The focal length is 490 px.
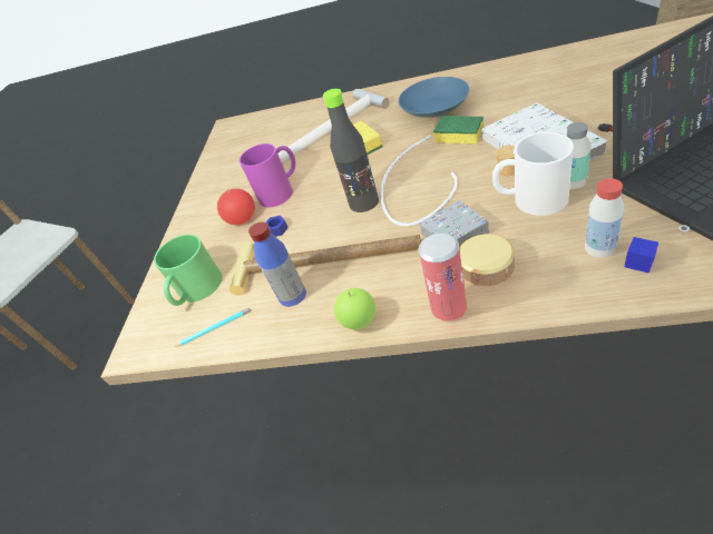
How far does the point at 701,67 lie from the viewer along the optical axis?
2.520 feet

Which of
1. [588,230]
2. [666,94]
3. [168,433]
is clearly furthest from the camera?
[168,433]

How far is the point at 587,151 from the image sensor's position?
0.795m

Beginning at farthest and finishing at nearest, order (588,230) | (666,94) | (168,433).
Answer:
(168,433) > (666,94) > (588,230)

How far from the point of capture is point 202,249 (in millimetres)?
846

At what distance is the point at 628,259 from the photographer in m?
0.694

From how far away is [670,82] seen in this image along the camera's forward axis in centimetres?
75.3

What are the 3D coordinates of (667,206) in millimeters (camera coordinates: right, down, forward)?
(478, -93, 751)

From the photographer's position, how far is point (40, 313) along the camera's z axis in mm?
2478

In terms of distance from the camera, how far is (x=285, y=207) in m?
1.010

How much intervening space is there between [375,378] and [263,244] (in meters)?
1.130

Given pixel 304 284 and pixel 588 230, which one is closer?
pixel 588 230

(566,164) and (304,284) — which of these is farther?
(304,284)

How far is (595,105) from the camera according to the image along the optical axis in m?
0.996

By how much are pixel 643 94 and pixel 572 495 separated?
109.1cm

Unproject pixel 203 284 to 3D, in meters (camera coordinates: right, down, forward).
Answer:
(-0.269, 0.030, 0.860)

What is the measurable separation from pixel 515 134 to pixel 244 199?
54.5 centimetres

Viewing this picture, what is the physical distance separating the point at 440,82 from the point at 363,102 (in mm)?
189

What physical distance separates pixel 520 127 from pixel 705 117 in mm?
301

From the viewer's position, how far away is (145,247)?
265.4cm

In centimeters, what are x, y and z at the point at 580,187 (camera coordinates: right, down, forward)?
(38.6, -13.7, 84.2)

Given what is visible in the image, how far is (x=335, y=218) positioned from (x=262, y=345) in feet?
0.981
